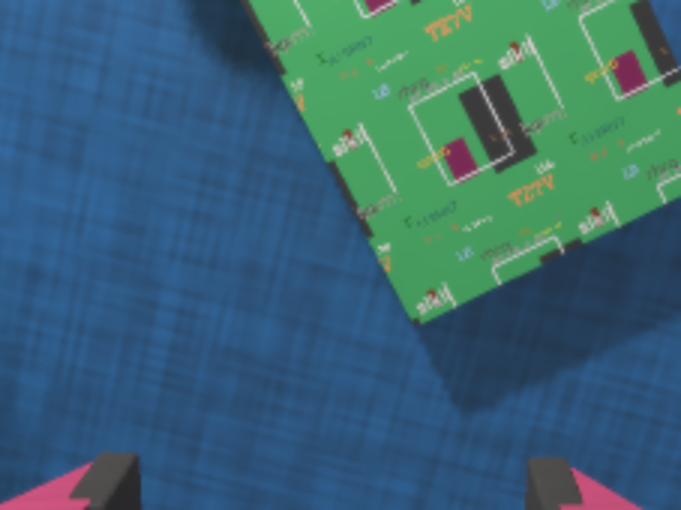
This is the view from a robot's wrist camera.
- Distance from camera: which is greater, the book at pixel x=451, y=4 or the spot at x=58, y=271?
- I'd go with the spot at x=58, y=271.
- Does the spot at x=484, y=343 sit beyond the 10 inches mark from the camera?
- yes
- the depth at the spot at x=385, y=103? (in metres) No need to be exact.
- Looks like 0.34 metres.
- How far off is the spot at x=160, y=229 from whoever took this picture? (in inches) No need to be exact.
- Looks like 15 inches.
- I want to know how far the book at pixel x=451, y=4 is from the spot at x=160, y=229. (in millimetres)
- The distance is about 155 millimetres.
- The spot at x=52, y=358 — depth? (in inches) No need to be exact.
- The spot at x=52, y=358 sits about 16 inches away.
